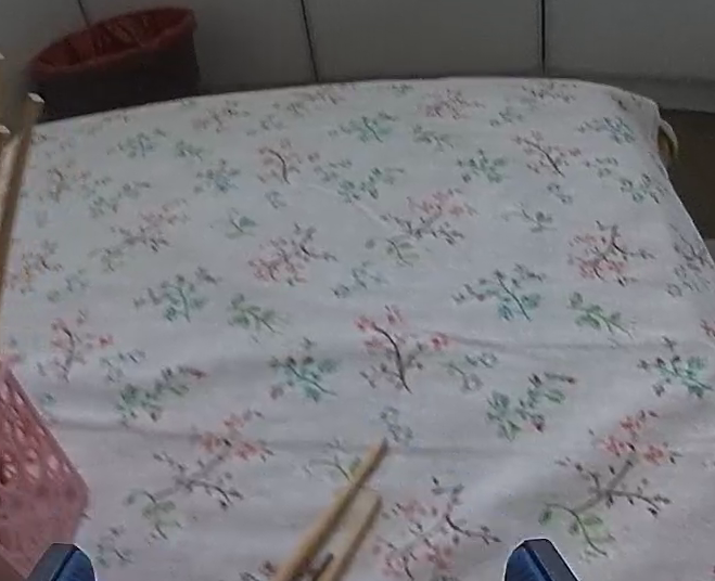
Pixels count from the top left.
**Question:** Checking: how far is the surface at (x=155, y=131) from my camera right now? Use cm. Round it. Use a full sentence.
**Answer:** The surface at (x=155, y=131) has a depth from the camera of 57 cm.

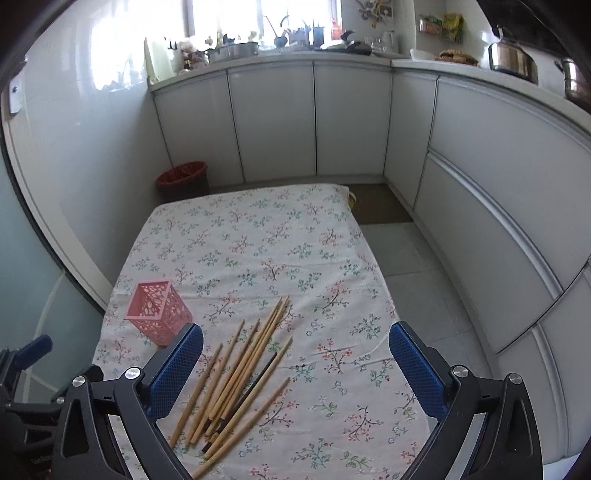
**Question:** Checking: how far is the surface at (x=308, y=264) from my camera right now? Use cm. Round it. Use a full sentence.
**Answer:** The surface at (x=308, y=264) has a depth from the camera of 45 cm.

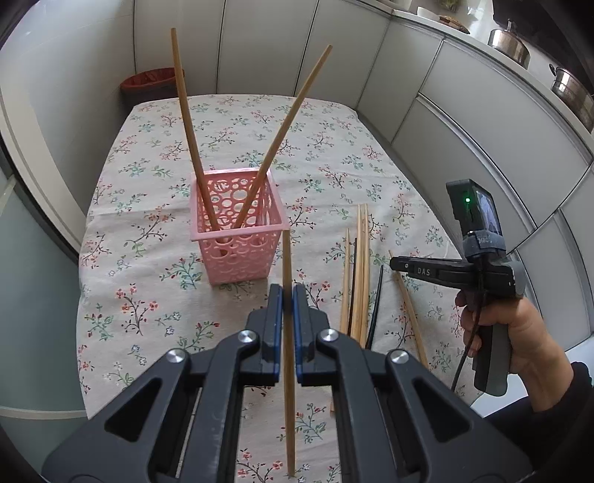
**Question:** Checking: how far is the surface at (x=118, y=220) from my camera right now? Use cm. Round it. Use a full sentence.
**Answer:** The surface at (x=118, y=220) has a depth from the camera of 25 cm.

